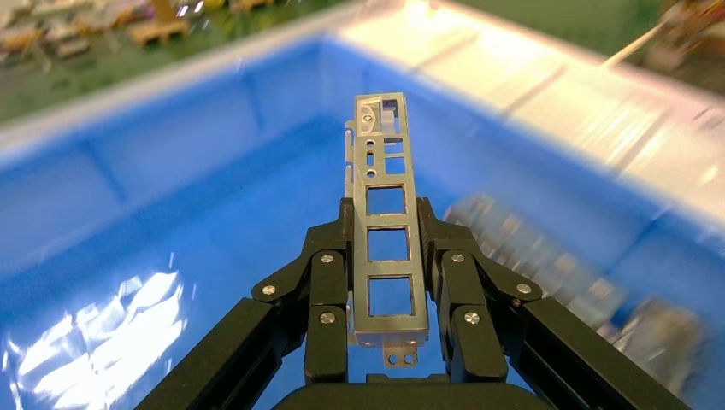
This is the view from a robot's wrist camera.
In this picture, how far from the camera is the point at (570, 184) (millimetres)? about 222 millimetres
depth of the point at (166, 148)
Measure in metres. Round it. about 0.29 metres
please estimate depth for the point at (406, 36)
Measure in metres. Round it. about 0.49 metres
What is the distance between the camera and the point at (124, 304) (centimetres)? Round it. about 24 centimetres
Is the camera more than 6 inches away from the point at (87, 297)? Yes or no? yes
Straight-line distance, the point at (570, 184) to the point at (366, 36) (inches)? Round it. about 14 inches
